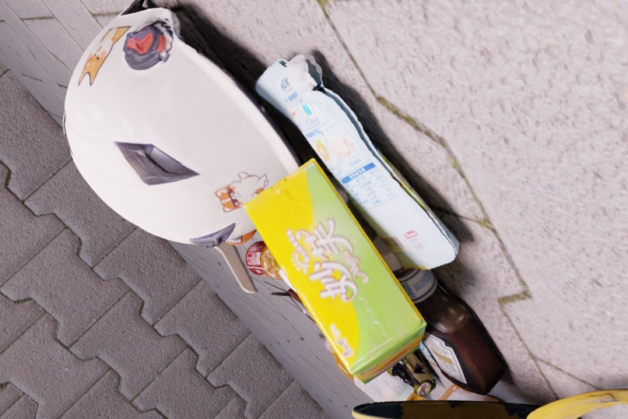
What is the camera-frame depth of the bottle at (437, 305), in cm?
67.3
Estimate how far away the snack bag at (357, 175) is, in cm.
53.9
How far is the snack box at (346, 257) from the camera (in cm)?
62.3
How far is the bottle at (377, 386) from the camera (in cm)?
114.5
